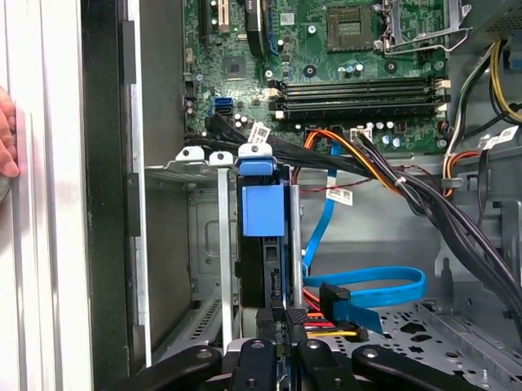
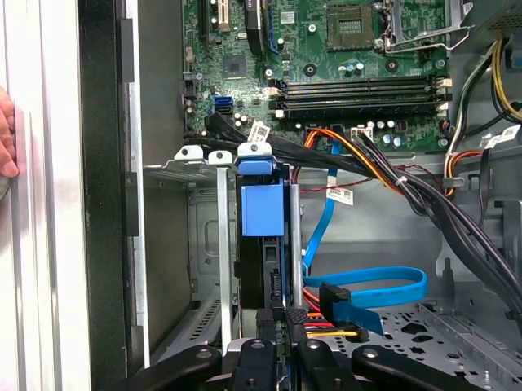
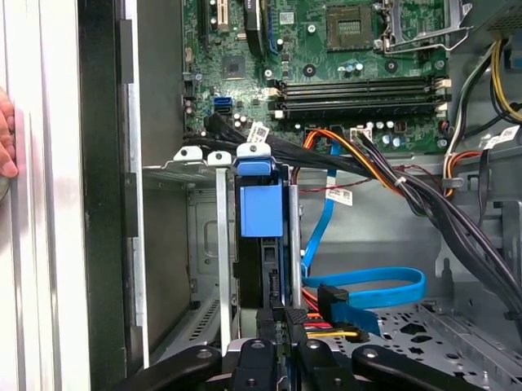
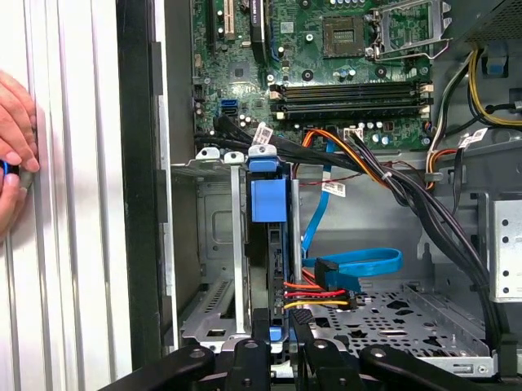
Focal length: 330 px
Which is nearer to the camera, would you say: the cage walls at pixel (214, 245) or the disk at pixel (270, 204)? disk
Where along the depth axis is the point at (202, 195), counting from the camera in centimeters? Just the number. 35.8
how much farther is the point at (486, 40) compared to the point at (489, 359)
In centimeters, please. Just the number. 10.9
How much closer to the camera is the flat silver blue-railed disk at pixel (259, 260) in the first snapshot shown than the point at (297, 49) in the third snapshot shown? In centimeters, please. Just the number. 13.2
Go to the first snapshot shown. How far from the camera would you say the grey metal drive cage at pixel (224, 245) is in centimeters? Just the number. 17.1
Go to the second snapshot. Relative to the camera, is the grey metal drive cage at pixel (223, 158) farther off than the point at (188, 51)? No
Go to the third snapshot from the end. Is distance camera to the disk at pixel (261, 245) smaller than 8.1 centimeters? No
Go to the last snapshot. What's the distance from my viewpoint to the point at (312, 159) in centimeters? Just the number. 27.9
